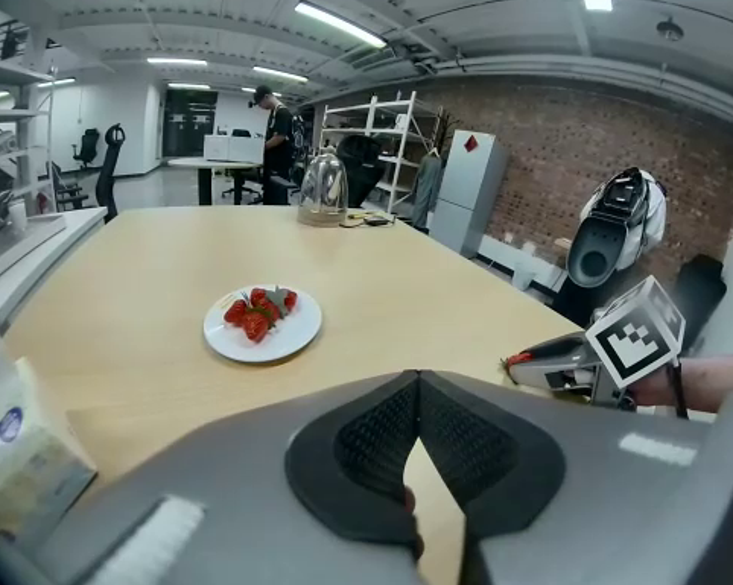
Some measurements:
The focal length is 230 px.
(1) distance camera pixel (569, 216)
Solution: approx. 178 cm
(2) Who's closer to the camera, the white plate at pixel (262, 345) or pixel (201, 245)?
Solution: the white plate at pixel (262, 345)
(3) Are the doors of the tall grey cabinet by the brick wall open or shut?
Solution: The cabinet's doors are shut.
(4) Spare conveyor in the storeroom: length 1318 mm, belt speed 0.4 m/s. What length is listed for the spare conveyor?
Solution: 1318 mm
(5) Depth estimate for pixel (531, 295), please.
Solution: approx. 215 cm
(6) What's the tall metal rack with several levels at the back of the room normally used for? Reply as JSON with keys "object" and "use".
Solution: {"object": "shelving rack", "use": "storing things"}
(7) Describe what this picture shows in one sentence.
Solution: A gripper's-eye view of a workspace with a light wood table holding a plate of red strawberries, a second gripper with a marker cube on the right, and a person standing in the background.
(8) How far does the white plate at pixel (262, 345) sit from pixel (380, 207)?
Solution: approx. 369 cm
